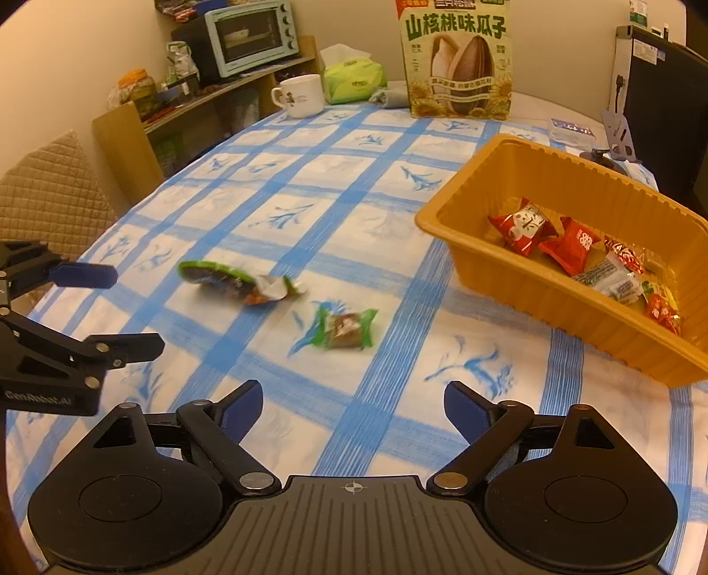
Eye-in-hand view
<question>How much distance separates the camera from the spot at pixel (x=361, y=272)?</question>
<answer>280 millimeters or so.</answer>
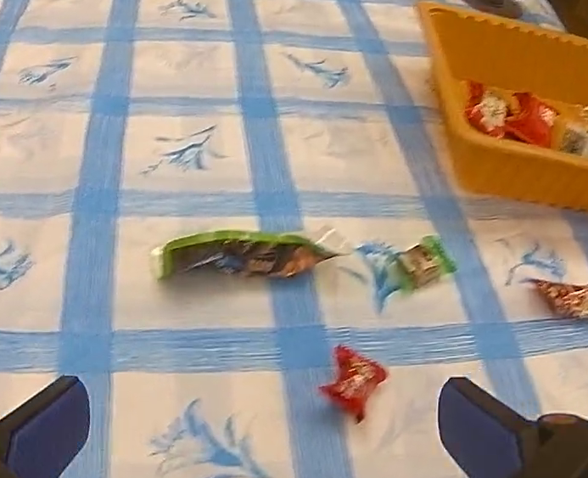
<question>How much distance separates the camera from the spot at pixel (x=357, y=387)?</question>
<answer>313 millimeters or so.</answer>
